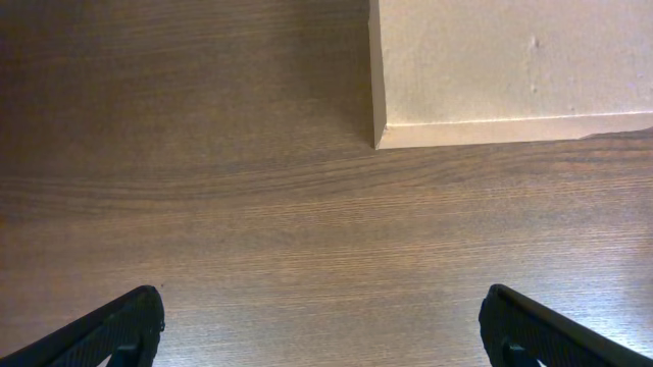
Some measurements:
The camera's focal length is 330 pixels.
checking depth order, the point at (x=568, y=53) or the point at (x=292, y=230) nearer the camera?

point at (x=568, y=53)

What distance separates the point at (x=375, y=289) from the camera? I need it in mm. Number only.

313

What distance is the point at (x=345, y=205) from the camera at? I need it in mm. Number only.

322

